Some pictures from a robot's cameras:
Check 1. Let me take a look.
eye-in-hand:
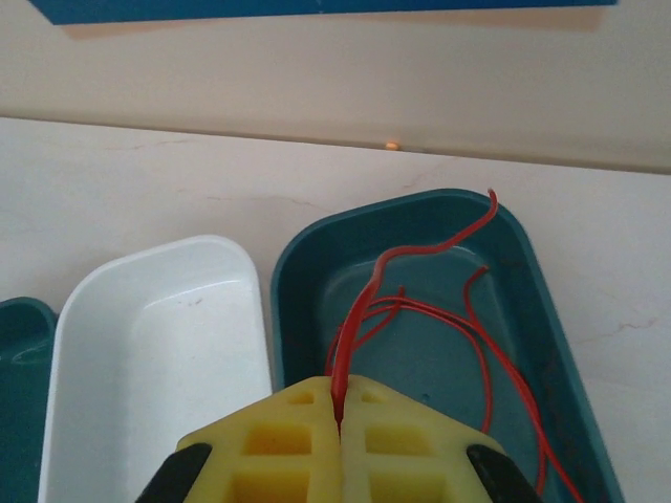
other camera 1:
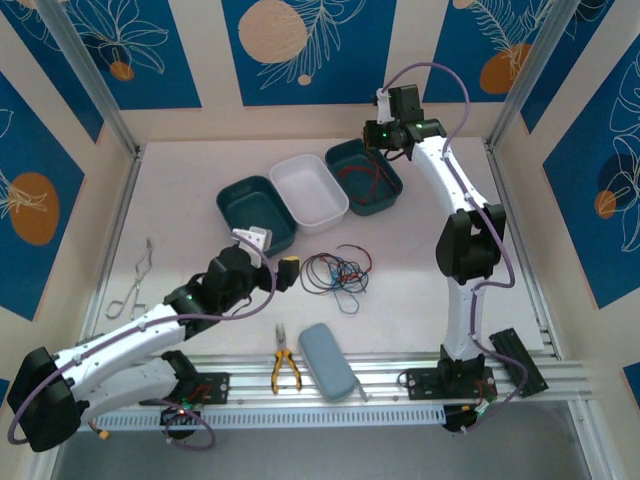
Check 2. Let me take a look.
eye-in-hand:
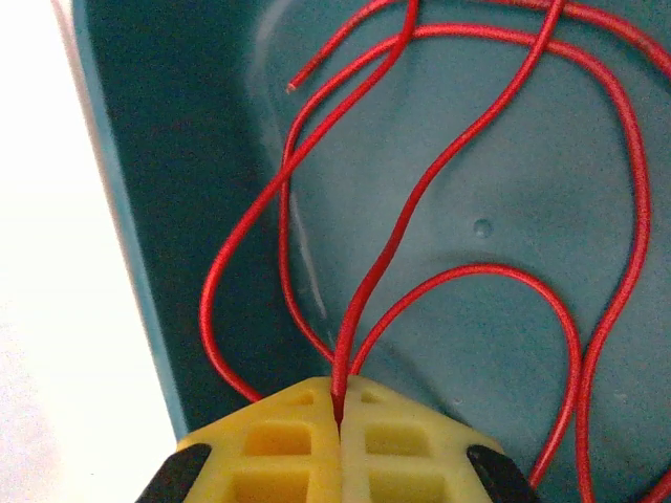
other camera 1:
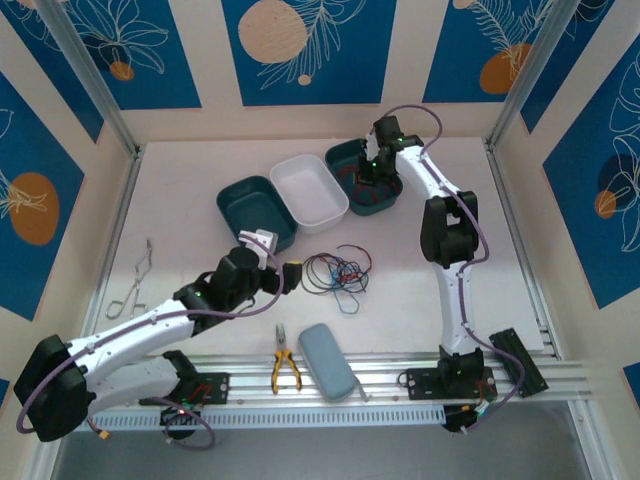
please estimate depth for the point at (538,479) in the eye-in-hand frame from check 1 24.7 cm
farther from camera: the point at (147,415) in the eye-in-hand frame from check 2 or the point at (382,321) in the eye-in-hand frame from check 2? the point at (147,415) in the eye-in-hand frame from check 2
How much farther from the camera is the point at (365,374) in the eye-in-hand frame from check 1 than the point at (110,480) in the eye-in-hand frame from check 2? 8.3 cm
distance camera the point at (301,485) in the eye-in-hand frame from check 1 5.6 cm
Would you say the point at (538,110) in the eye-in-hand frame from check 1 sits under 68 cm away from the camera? yes
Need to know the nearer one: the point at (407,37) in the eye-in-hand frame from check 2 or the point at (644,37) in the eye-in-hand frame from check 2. the point at (644,37) in the eye-in-hand frame from check 2
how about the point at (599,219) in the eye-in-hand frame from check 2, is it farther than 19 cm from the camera no
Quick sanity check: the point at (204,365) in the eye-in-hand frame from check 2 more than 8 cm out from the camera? yes
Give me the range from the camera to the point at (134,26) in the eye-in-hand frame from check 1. 32.2 cm
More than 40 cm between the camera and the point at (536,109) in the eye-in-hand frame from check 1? no
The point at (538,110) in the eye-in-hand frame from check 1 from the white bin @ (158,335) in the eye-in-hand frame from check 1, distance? 34.9 cm
